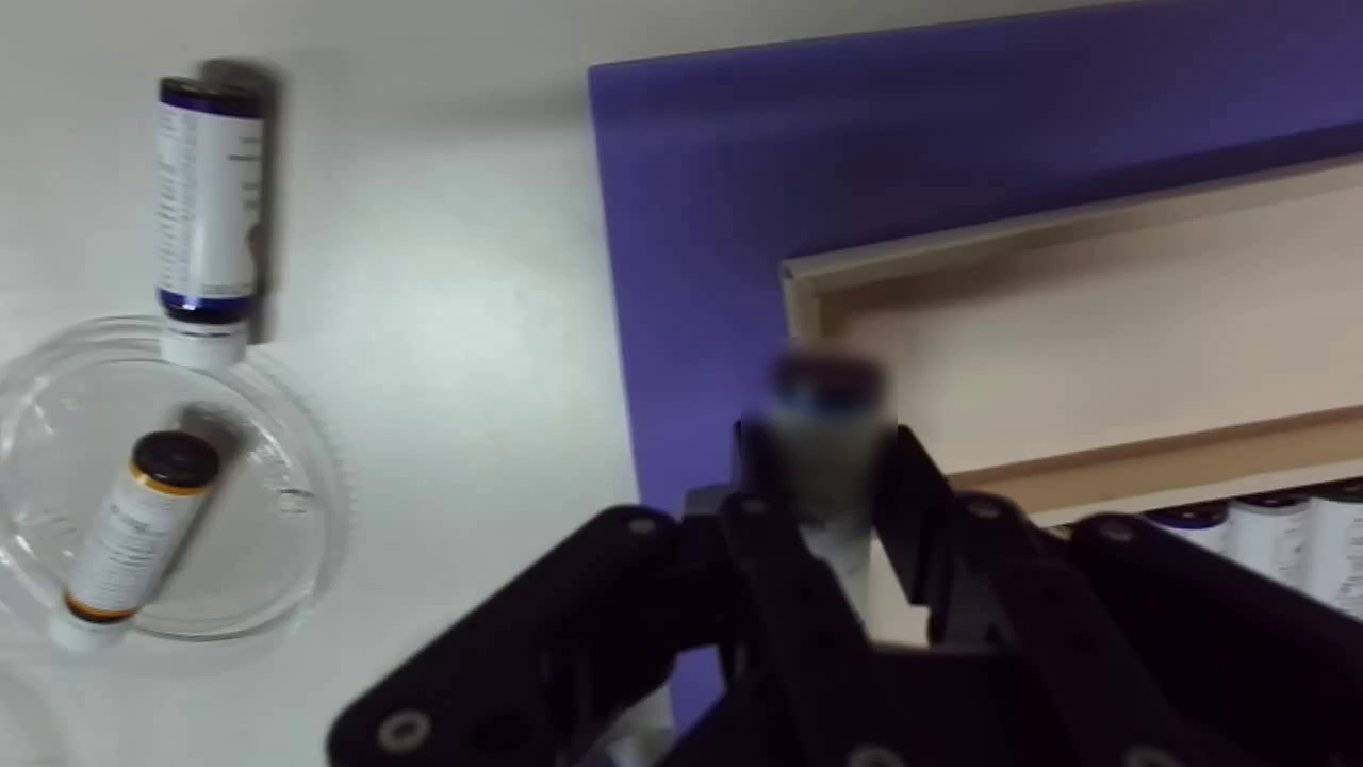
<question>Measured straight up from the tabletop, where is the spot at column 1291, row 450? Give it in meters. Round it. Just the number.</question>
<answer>0.02</answer>
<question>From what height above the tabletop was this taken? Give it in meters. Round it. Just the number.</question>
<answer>0.24</answer>
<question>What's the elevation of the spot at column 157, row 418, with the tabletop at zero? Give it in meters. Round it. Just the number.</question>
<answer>0.00</answer>
